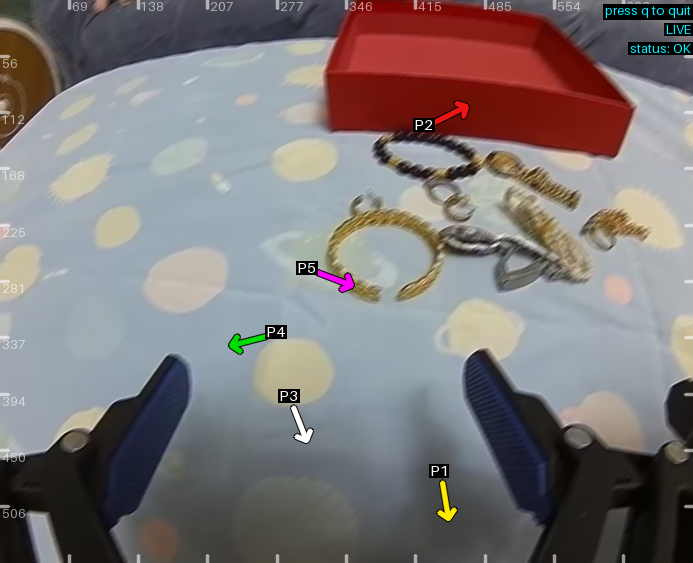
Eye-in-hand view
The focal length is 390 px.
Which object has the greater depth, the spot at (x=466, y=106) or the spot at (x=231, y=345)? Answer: the spot at (x=466, y=106)
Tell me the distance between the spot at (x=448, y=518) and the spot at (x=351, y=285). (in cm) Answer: 11.7 centimeters
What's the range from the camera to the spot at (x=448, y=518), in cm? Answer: 12.5 centimeters
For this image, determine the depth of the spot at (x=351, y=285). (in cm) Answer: 19.1 centimeters
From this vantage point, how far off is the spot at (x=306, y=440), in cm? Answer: 14.8 centimeters
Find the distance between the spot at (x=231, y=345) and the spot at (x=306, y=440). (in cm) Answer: 5.8 centimeters
